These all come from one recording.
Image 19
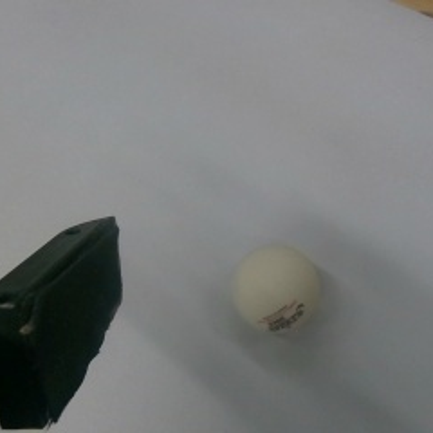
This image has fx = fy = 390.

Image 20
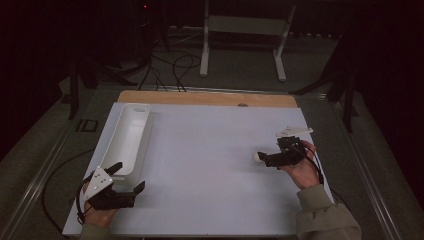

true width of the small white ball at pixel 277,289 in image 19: 38 millimeters
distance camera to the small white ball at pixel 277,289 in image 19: 165 millimeters
